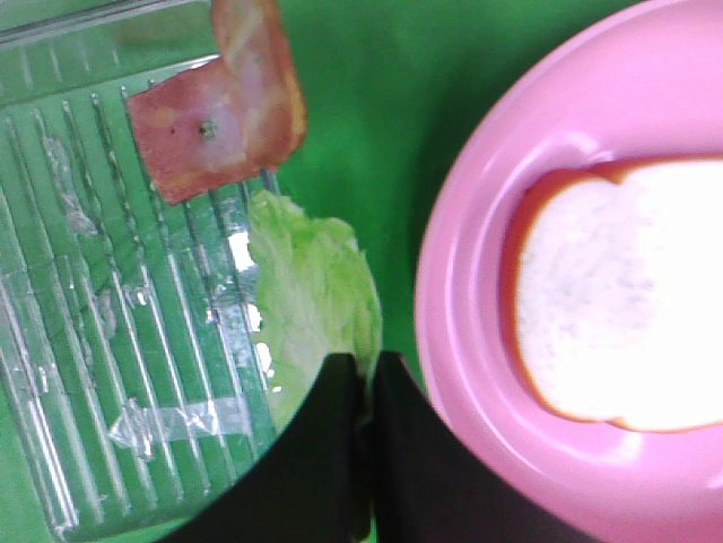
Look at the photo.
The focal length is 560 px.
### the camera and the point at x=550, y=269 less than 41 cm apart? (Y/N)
Y.

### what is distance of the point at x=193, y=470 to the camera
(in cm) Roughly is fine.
23 cm.

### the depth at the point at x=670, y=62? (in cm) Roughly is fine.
20 cm.

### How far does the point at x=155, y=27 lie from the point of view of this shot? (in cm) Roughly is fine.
20 cm.

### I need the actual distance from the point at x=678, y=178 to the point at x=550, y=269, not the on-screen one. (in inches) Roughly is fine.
2 in.

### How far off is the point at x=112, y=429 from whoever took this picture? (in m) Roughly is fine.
0.22 m.

